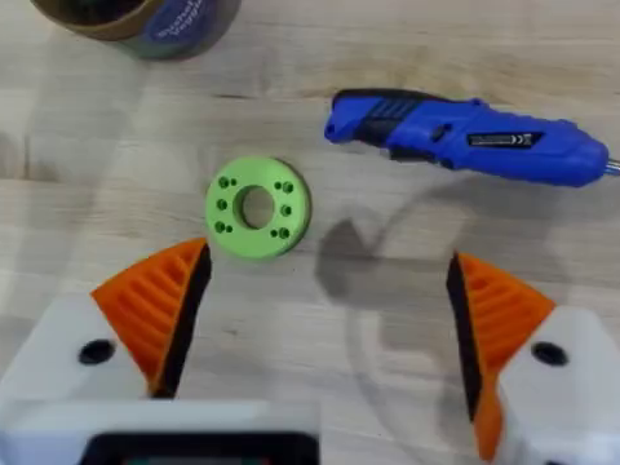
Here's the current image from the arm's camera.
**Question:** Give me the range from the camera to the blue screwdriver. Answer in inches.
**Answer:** 13.5 in.

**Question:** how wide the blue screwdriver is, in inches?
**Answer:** 1.9 in.

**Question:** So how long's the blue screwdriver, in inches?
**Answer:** 7.9 in.

